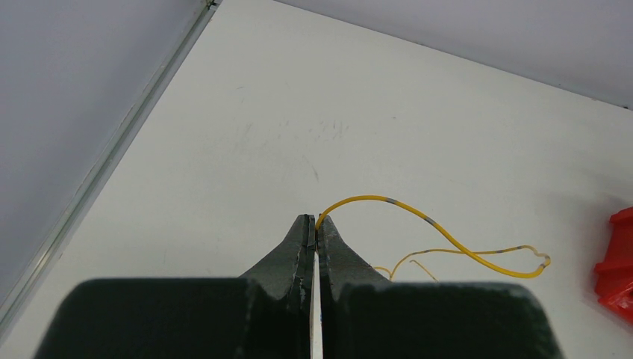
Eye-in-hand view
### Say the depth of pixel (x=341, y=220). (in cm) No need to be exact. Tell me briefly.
It's 44cm away.

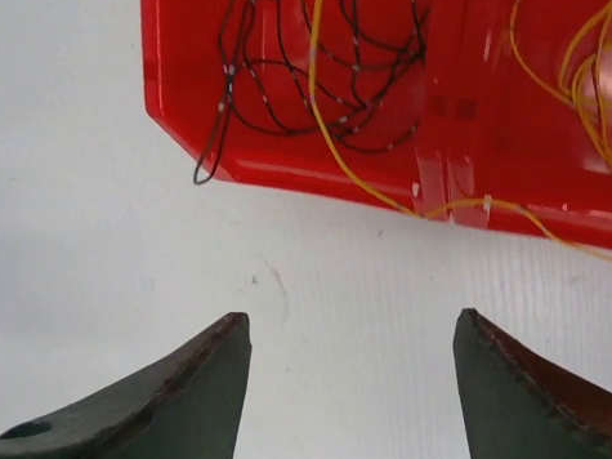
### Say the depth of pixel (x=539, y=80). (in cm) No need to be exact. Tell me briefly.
It's 23cm away.

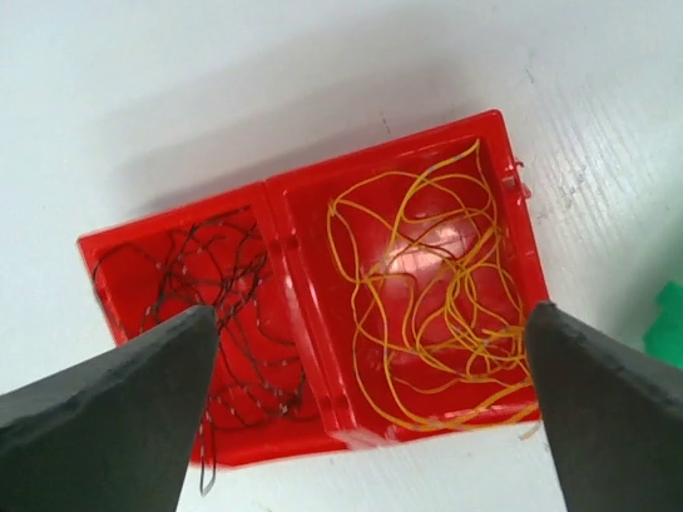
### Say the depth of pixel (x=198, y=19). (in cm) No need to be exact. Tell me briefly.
It's 35cm away.

